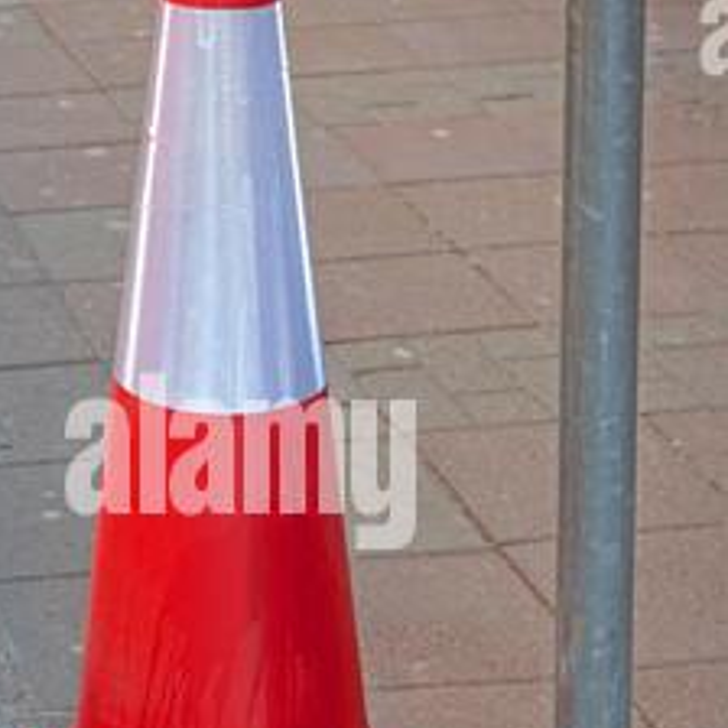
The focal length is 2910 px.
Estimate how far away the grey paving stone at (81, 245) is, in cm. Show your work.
Opposite edges: (21, 225), (129, 223)
Real span ≈ 23.1 cm
Apparent span = √((129 − 21)² + (225 − 223)²) = 108 px
Depth = focal length × real span ÷ apparent span = 2910 × 23.1 ÷ 108 = 622.4 cm
